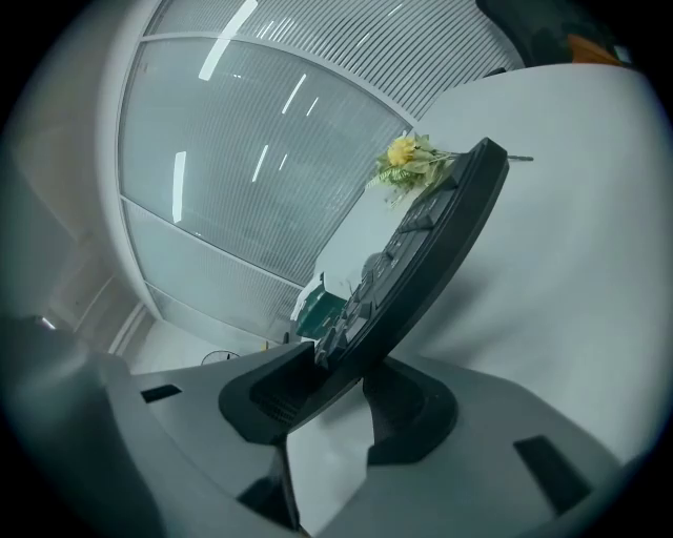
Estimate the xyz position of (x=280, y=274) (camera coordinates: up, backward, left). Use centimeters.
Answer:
(-4.2, -98.6, 36.3)

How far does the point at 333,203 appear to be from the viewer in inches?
27.34

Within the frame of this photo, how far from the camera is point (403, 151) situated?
0.254 metres

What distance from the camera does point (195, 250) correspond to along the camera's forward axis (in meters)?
0.867

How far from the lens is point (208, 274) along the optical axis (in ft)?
3.308

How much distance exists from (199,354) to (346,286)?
2898 millimetres

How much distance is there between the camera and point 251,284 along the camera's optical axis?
41.38 inches

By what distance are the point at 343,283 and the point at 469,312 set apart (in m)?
0.266

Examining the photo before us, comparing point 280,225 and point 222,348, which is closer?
point 280,225

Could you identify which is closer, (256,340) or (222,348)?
(256,340)

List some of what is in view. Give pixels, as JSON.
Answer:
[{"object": "keyboard", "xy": [427, 243]}]

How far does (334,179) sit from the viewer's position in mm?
626

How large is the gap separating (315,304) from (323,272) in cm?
7.8

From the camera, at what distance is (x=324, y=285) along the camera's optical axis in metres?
0.322

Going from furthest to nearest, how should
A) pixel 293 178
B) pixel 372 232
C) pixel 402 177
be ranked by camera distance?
pixel 293 178, pixel 372 232, pixel 402 177

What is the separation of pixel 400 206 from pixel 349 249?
20.7cm

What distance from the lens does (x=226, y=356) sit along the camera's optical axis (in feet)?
5.840

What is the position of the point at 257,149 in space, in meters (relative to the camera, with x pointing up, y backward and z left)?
(0.498, -0.535, 0.334)
